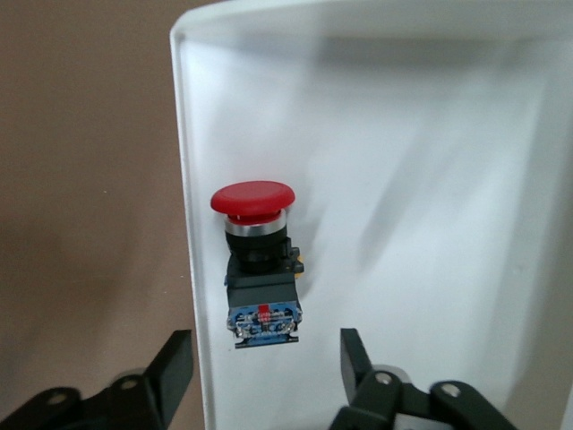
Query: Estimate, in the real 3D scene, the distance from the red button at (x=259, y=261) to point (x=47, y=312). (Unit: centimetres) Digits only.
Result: 24.7
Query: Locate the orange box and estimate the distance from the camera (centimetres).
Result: no orange box in view
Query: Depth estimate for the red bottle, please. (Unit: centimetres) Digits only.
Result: not in frame
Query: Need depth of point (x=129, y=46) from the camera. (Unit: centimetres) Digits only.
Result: 28.2
